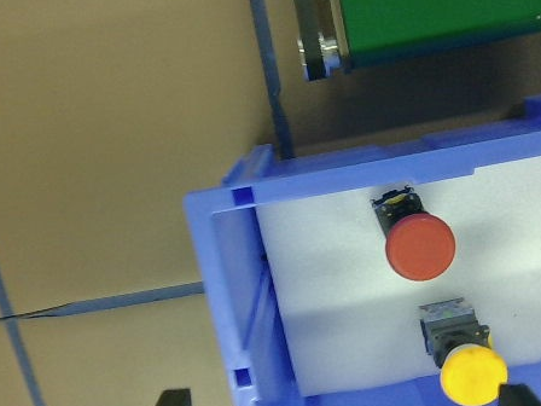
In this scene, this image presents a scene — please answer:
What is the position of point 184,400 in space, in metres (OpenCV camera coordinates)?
(-0.022, 0.050, 0.143)

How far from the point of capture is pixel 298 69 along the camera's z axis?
1.273 feet

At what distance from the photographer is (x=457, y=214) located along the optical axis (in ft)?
1.230

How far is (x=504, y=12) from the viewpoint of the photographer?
304 millimetres

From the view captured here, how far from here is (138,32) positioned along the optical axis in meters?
0.391

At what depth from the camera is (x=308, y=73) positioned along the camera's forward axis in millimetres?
321

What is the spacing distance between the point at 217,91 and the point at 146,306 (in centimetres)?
17.3

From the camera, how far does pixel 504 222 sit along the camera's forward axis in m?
0.374

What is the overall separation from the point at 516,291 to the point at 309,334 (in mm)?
148

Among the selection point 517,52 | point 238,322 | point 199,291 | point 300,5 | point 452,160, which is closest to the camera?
point 452,160

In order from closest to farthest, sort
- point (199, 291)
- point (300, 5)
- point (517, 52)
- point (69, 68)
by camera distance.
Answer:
point (300, 5) → point (517, 52) → point (69, 68) → point (199, 291)

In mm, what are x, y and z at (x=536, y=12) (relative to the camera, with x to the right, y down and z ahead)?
(147, -105, 303)

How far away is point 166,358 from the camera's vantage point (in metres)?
0.447

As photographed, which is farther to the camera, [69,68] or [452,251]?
[69,68]

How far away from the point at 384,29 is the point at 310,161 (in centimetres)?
10.2

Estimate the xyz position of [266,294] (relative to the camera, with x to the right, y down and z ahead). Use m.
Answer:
(-0.003, 0.061, 0.379)

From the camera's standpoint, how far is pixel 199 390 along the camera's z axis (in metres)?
0.452

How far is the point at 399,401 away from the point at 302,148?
0.626 feet

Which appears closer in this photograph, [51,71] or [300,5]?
[300,5]

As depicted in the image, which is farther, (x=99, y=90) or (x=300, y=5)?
(x=99, y=90)

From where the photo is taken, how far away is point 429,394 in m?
0.388

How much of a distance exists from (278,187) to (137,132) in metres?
0.178

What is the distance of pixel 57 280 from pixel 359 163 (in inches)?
11.02
